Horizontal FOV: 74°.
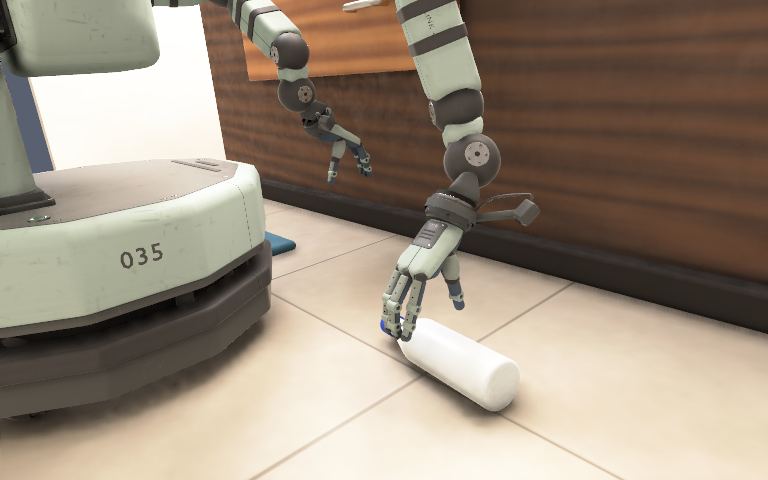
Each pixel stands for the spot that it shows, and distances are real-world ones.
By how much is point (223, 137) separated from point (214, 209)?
1.292 meters

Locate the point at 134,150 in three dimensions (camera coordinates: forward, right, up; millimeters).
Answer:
(2199, -1076, 386)

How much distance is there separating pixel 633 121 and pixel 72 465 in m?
0.853

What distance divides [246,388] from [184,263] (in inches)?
7.10

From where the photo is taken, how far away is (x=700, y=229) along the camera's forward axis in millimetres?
736

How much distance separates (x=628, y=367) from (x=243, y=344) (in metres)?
0.534

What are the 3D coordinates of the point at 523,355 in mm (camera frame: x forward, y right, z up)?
(683, 187, -155)

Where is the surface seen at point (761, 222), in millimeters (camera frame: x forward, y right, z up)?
(678, 502, 23)

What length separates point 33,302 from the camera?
21.27 inches

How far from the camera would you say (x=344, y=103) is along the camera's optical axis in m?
1.271

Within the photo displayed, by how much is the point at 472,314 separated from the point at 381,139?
55.3cm

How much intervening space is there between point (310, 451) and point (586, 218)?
0.592 metres

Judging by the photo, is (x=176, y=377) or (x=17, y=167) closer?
(x=17, y=167)

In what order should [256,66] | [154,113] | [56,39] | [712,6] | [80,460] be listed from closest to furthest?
[80,460], [56,39], [712,6], [256,66], [154,113]

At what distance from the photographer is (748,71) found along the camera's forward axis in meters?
0.645

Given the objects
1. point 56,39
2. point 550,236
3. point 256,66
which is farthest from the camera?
point 256,66

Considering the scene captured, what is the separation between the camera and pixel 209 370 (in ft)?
2.318

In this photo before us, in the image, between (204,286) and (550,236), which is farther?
(550,236)

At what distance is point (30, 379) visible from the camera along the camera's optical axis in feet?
1.845

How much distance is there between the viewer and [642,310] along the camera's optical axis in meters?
0.775

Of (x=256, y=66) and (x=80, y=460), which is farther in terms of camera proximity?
(x=256, y=66)

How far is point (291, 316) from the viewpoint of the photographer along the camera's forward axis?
2.774 ft

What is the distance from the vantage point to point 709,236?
730 mm
